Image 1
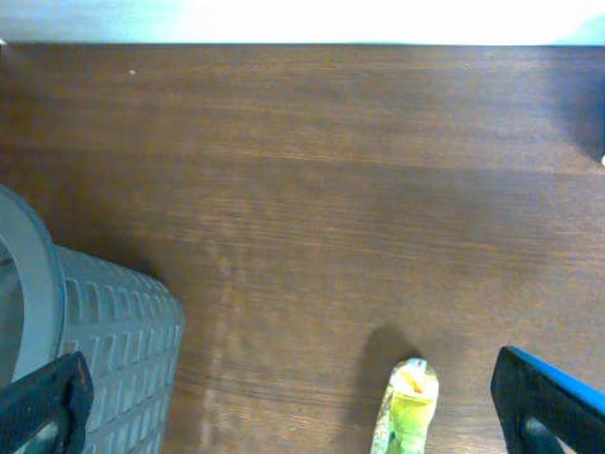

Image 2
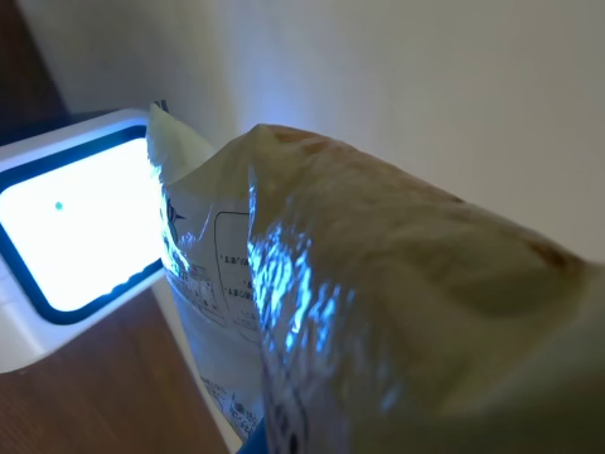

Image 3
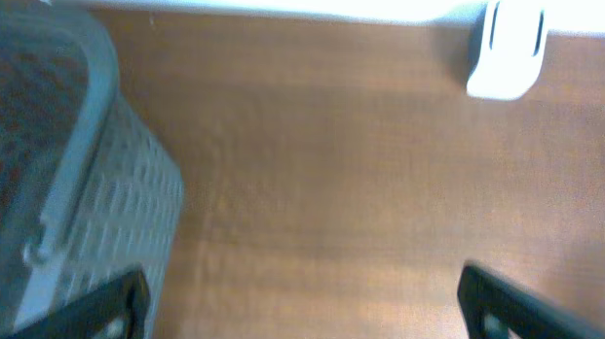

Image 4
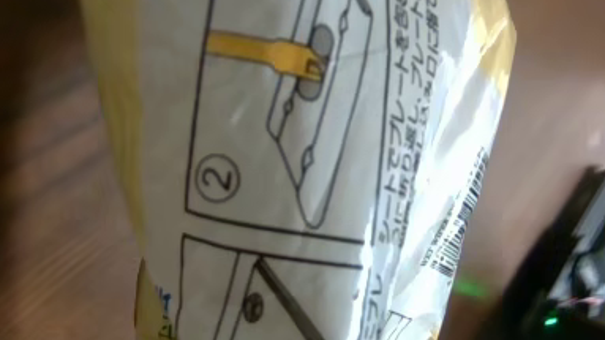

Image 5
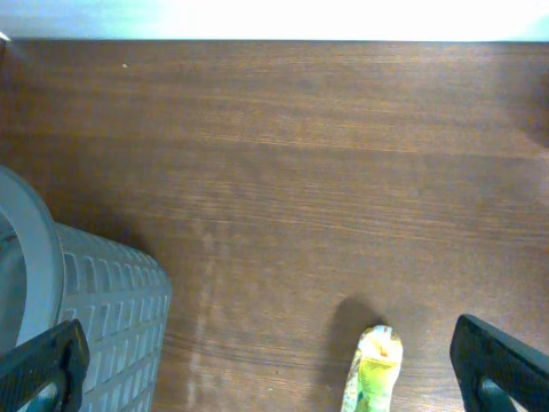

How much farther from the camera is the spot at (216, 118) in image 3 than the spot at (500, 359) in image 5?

44.2 cm.

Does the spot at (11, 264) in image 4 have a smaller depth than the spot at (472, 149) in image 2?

Yep.

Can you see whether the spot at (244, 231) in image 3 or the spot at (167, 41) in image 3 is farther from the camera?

The spot at (167, 41) in image 3.

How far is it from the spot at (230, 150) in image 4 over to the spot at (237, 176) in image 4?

About 0.3 cm.

